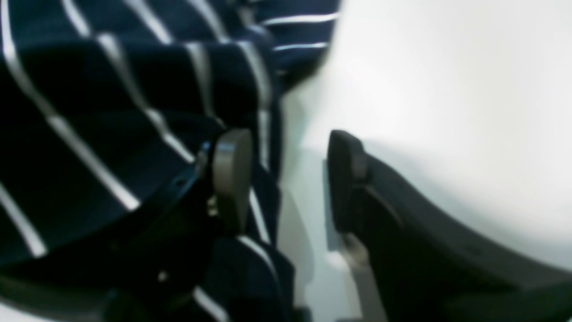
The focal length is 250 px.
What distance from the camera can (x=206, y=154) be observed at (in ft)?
0.274

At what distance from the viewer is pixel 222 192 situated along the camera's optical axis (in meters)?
0.082

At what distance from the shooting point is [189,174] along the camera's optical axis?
3.18 inches

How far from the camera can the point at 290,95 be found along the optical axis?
144mm

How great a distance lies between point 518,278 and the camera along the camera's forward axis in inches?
1.69

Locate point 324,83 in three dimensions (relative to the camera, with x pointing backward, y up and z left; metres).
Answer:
(-0.146, 0.046, -0.023)

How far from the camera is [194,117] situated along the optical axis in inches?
5.04

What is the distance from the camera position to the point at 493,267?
0.046 meters

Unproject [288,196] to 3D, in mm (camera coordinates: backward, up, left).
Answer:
(-133, -19, -1)

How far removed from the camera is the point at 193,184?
7.7 centimetres

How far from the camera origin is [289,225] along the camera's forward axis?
12.9cm

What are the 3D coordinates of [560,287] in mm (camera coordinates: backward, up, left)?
(-41, -22, -47)

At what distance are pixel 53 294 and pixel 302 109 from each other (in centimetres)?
12.7
